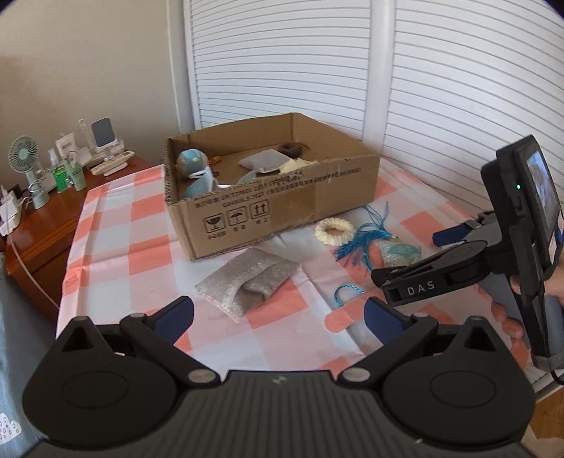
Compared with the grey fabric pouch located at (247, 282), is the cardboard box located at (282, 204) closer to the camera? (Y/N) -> N
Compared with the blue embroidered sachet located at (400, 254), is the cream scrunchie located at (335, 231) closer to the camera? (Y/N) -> N
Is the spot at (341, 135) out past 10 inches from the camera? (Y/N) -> Y
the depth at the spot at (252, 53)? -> 63.1 centimeters
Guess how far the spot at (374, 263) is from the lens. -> 27.1 centimeters
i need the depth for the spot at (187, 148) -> 42.9 centimeters
